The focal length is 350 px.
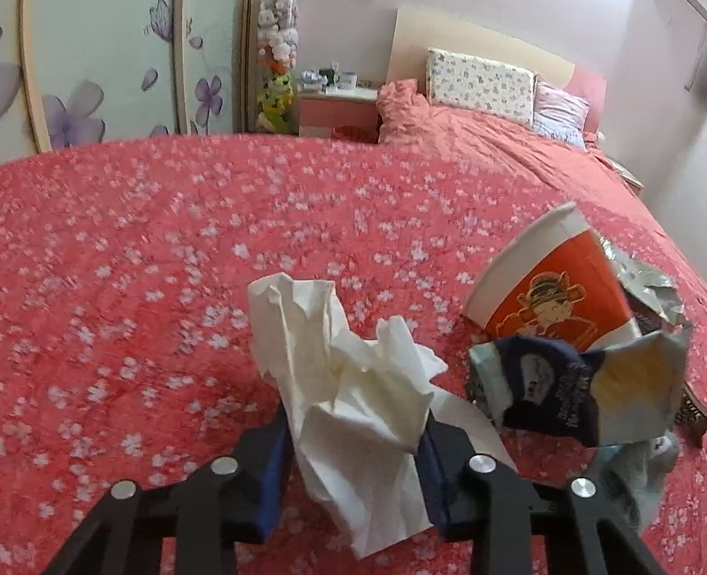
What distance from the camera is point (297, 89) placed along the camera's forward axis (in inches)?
63.23

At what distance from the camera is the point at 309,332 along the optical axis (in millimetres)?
115

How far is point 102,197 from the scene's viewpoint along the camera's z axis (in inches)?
9.77

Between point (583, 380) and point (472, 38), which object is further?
point (472, 38)

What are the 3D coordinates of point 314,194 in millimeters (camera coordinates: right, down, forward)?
(-31, -74, 268)

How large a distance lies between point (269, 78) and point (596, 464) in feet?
6.840

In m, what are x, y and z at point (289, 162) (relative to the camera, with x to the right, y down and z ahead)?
(-0.060, -0.119, 0.310)

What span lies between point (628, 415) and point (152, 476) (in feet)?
0.666

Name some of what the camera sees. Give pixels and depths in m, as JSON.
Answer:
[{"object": "crumpled white tissue", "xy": [350, 400], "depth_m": 0.102}, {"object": "orange paper cup", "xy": [553, 293], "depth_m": 0.150}, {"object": "red flowered cloth", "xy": [103, 316], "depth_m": 0.158}]

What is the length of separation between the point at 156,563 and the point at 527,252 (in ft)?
0.625

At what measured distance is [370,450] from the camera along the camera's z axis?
99 millimetres

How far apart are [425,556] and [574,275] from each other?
144 mm

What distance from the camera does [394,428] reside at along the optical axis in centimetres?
9.7

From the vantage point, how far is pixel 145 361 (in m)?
0.144

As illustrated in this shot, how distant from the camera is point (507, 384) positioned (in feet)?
0.405

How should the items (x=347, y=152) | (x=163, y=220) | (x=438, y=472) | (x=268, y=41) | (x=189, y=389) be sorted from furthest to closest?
(x=268, y=41), (x=347, y=152), (x=163, y=220), (x=189, y=389), (x=438, y=472)

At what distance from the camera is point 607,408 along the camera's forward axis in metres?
0.110

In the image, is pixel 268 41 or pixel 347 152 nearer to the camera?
pixel 347 152
